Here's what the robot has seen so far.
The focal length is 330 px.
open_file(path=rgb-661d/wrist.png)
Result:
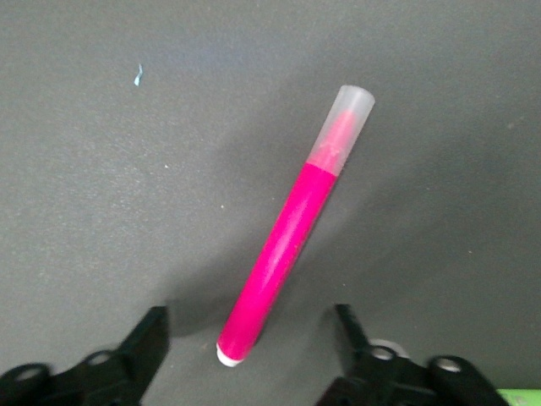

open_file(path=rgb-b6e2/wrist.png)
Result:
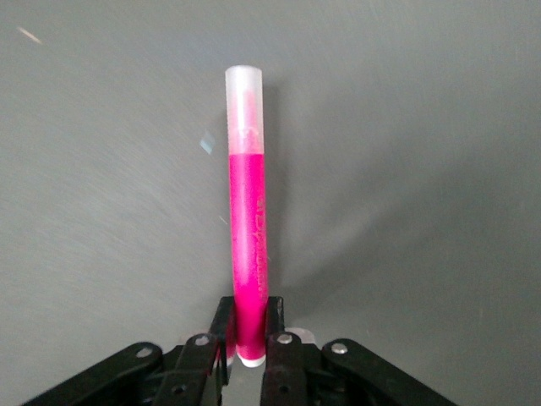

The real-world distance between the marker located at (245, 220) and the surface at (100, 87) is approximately 0.101 meters.
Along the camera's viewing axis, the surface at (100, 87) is 0.160 meters out.
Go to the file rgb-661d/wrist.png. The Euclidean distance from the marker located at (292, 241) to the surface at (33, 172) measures 0.118 meters.
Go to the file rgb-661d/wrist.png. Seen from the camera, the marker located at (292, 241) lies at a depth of 0.142 meters.
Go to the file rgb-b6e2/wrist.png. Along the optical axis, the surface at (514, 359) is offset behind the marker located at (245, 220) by 0.044 meters.
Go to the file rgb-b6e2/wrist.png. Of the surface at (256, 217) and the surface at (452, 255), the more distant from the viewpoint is the surface at (452, 255).
